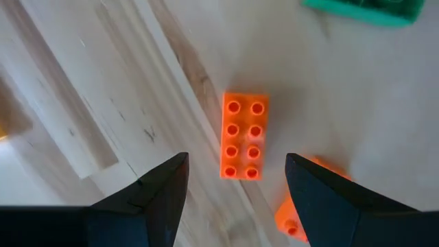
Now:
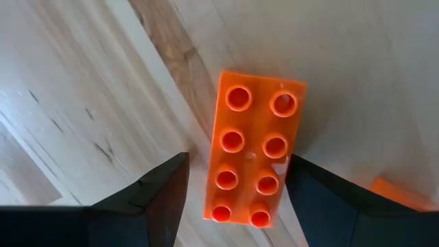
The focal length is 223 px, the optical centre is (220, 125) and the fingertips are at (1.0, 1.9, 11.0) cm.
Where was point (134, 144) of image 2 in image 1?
[168, 130]
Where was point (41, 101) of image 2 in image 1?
[115, 101]
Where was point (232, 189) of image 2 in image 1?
[235, 157]
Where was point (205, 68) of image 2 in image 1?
[213, 87]
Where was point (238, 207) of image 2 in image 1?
[239, 167]
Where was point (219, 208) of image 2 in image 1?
[229, 168]
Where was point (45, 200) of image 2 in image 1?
[108, 163]
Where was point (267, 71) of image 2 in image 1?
[248, 90]
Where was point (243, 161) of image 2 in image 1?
[239, 140]
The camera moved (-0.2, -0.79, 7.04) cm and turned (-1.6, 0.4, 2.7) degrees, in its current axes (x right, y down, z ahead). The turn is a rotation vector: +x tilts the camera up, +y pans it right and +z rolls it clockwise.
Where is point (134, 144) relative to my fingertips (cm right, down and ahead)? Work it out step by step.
Same point in image 1: (168, 130)
Lens distortion: small
Without the rotation = (168, 130) rotated by (1.6, -0.4, -2.7) degrees = (167, 126)
Parallax in x = 167 − 134 = 33 px
Pixels from centre = 167 − 220 = -53 px
Depth = (focal length × move right − pixels from centre × move ahead) ÷ parallax = (223 × (-0.2) − (-53) × 7.04) ÷ 33 = (-44.6 − (-373.12)) ÷ 33 = 328.52 ÷ 33 = 10.0 cm
Right of the camera = (x − centre x) × depth ÷ focal length = (134 − 220) × 10.0 ÷ 223 = -3.9 cm
Down from the camera = (y − centre y) × depth ÷ focal length = (144 − 125) × 10.0 ÷ 223 = 0.9 cm
From the fingertips = (right, down, depth) − fingertips = (-3.9, 0.9, 10.0) − (1.0, 1.9, 11.0) = (-4.9, -1.0, -1.0) cm
Would closing now pinch that exact spot? maybe
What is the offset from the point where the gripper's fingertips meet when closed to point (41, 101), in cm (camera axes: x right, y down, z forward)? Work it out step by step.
Same point in image 1: (115, 101)
Lens distortion: small
Without the rotation = (115, 101) rotated by (1.6, -0.4, -2.7) degrees = (112, 100)
Parallax in x = 112 − 41 = 71 px
Pixels from centre = 112 − 220 = -108 px
Depth = (focal length × move right − pixels from centre × move ahead) ÷ parallax = (223 × (-0.2) − (-108) × 7.04) ÷ 71 = (-44.6 − (-760.32)) ÷ 71 = 715.72 ÷ 71 = 10.1 cm
Right of the camera ≈ -8.3 cm
Down from the camera ≈ -1.1 cm
From the fingertips = (right, down, depth) − fingertips = (-8.3, -1.1, 10.1) − (1.0, 1.9, 11.0) = (-9.3, -3.0, -0.9) cm
Would closing now pinch that exact spot? no
